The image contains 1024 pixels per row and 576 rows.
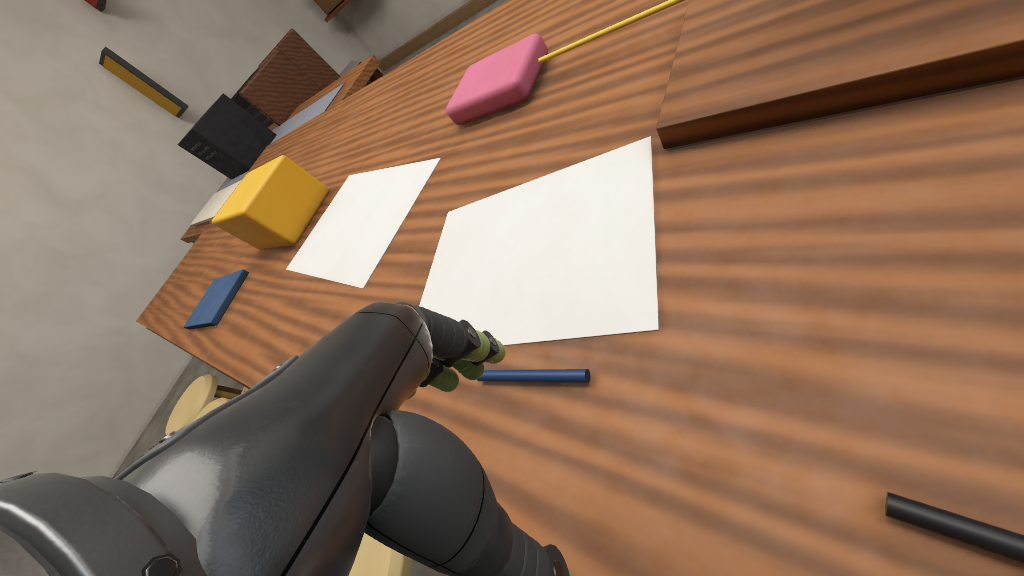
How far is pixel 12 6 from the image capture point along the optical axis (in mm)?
2954

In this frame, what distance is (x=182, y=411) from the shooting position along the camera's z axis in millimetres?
2016

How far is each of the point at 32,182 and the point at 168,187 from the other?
82.8 cm

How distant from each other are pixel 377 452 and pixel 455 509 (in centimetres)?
2.5

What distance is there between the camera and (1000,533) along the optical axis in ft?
0.73

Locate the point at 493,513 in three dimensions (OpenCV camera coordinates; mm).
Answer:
(-5, 63, 106)

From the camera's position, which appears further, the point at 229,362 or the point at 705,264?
the point at 229,362

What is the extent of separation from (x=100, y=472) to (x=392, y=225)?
4.54m

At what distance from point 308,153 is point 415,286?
1524 millimetres

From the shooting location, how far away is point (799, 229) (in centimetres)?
38.7

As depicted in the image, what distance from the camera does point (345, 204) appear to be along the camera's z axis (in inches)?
46.49

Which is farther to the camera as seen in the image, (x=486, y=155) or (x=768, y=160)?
(x=486, y=155)

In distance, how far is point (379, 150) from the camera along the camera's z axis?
126.4cm

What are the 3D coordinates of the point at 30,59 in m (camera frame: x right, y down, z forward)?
(-3.848, -1.826, 3.026)

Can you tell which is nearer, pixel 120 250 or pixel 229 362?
pixel 229 362

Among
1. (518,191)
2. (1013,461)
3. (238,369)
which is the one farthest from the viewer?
(238,369)

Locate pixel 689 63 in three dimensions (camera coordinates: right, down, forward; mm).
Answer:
(256, -323, 546)

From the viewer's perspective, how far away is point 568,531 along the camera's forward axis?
0.37 m

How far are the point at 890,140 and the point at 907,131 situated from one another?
15 millimetres

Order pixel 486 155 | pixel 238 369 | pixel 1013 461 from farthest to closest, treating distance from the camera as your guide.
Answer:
1. pixel 238 369
2. pixel 486 155
3. pixel 1013 461

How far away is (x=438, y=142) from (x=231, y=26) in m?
4.75

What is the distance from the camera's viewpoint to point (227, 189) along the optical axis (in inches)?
114.47

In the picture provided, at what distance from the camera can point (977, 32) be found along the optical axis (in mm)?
345
